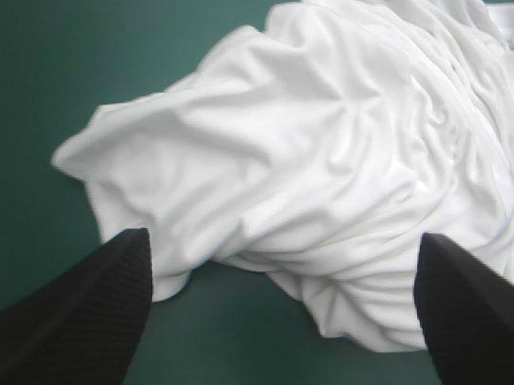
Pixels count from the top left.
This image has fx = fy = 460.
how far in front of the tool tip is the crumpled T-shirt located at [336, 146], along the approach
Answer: 12.0 cm
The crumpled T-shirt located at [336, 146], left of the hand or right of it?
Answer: Right
